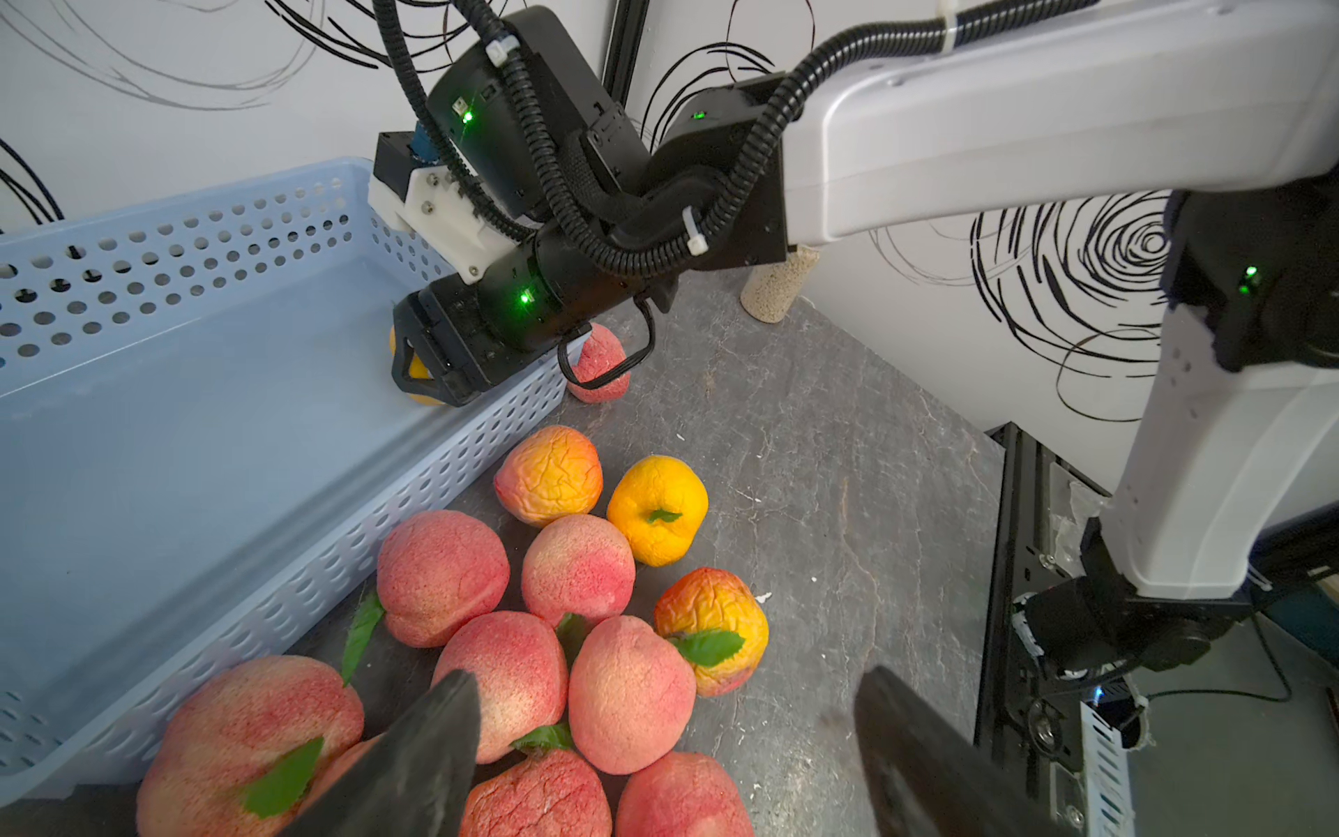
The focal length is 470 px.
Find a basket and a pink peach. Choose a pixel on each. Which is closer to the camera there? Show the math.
Basket: pixel (220, 451), depth: about 30.2 cm
Pink peach: pixel (579, 570), depth: about 26.8 cm
Comparison: 26.8 < 30.2
Closer: pink peach
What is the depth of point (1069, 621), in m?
0.393
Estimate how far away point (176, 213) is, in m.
0.309
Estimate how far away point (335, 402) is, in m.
0.347
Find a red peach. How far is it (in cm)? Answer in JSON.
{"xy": [443, 570], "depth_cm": 24.8}
